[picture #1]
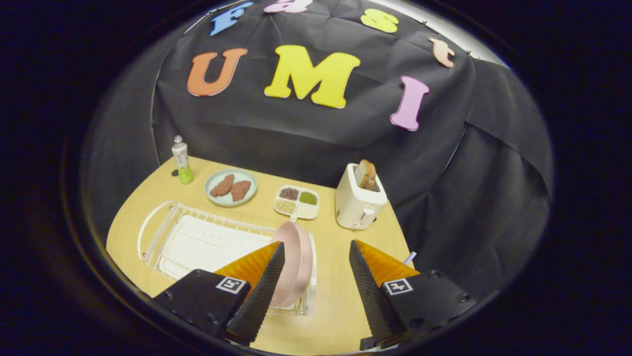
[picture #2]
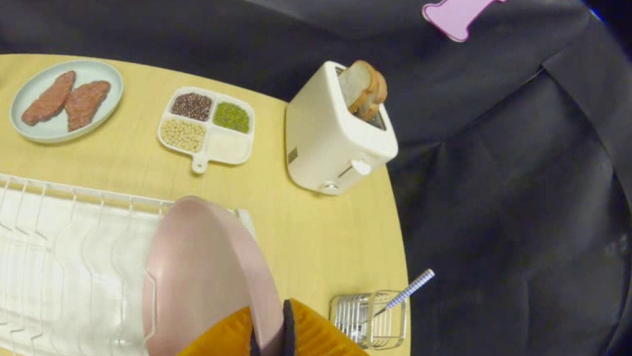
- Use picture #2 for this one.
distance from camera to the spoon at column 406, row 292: 32 cm
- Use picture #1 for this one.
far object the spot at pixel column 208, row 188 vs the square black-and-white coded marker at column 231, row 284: the spot at pixel column 208, row 188
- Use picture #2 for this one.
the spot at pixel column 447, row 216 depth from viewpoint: 85 cm
